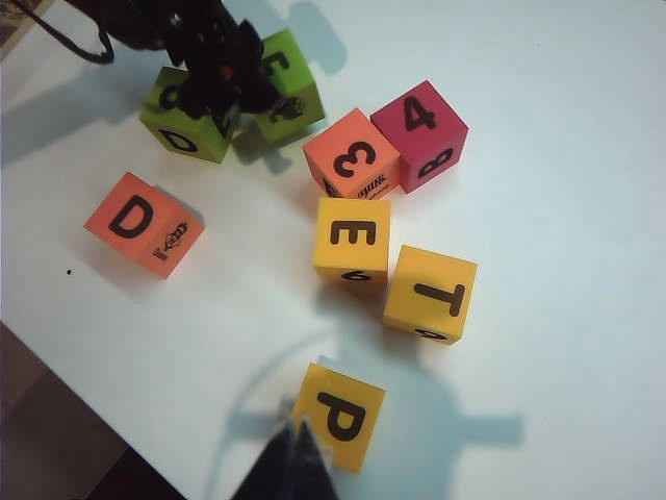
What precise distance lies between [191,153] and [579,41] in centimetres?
34.5

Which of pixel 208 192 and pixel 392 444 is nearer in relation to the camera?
pixel 392 444

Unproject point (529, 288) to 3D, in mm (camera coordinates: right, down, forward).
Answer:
(141, 29, 352)

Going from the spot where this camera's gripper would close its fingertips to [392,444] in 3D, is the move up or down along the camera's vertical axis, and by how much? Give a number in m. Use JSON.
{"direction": "down", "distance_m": 0.098}

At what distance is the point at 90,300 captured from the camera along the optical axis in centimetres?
37.8

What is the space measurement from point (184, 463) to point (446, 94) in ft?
1.16

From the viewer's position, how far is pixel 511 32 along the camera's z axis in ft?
1.37

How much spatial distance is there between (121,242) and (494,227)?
27.7 cm

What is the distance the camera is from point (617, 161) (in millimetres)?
374

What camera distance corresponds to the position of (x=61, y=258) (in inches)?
15.39

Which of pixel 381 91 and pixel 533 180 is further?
pixel 381 91

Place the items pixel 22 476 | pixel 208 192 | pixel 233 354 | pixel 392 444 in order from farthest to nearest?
pixel 22 476, pixel 208 192, pixel 233 354, pixel 392 444

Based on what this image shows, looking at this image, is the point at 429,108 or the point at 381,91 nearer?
the point at 429,108

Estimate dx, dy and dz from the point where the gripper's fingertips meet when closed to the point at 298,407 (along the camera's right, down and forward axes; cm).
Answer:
(-1.6, 6.1, 19.7)

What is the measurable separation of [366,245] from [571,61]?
0.25 metres

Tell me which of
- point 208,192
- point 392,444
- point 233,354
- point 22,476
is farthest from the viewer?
point 22,476

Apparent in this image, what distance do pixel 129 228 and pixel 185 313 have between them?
7.7cm

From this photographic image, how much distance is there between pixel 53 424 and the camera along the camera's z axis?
1.11 m

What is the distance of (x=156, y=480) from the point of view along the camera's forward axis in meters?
0.92

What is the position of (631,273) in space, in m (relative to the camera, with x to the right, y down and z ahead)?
(0.214, 0.018, 0.348)

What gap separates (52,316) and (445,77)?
0.38 meters

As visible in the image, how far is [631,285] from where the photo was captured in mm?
346

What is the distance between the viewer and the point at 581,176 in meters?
0.37

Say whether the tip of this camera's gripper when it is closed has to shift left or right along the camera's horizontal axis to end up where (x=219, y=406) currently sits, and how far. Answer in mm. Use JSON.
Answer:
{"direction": "left", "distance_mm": 78}

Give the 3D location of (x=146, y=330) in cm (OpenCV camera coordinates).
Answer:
(-14.9, 6.4, 36.7)

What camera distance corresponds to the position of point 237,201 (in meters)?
0.39

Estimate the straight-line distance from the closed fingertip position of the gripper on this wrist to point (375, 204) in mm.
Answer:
244
